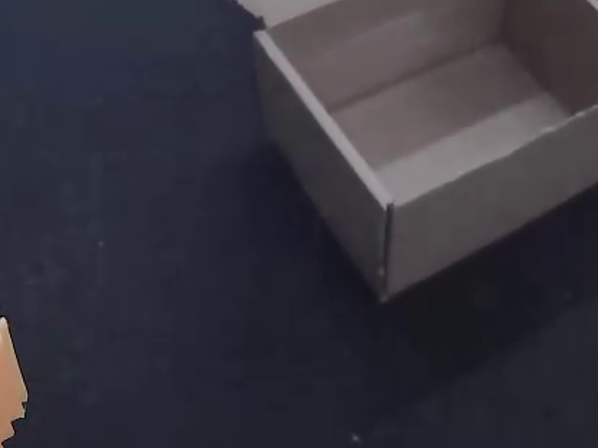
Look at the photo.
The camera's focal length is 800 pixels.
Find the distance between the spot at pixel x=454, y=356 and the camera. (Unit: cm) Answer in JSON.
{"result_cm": 39}
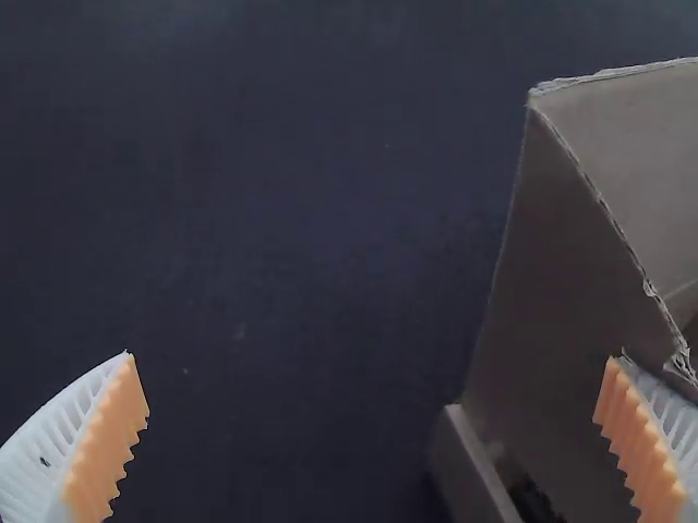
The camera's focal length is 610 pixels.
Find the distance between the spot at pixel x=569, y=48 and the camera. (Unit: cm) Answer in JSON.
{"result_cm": 46}
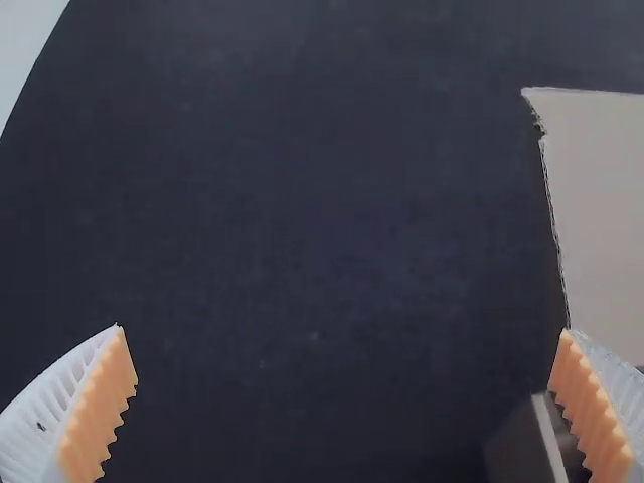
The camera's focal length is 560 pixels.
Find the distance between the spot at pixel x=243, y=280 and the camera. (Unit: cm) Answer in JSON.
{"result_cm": 35}
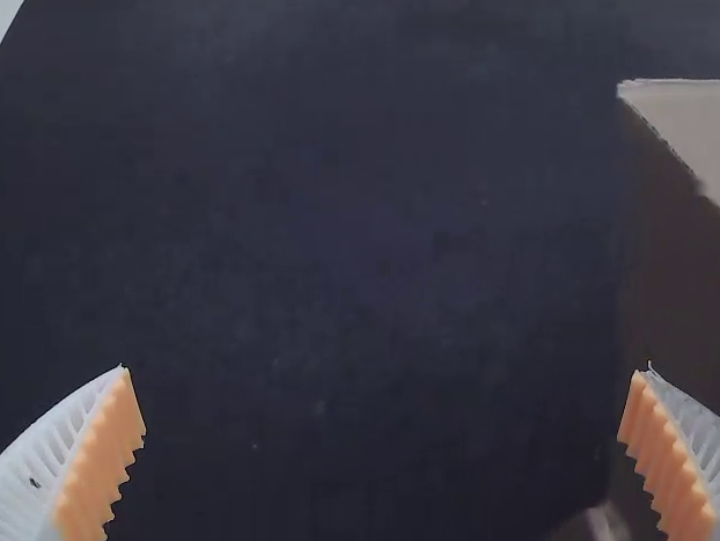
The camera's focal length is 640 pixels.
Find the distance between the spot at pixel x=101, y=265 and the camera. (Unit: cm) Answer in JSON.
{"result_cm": 35}
